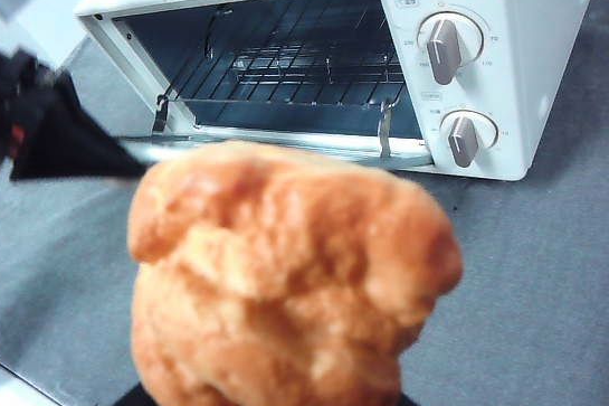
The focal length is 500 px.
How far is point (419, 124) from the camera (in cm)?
35.8
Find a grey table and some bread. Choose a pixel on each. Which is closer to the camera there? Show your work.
Grey table: pixel (520, 338), depth ≈ 32.9 cm
Bread: pixel (285, 315), depth ≈ 7.2 cm
Comparison: 7.2 < 32.9
Answer: bread
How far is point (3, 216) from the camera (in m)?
0.703
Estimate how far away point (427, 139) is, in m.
0.366
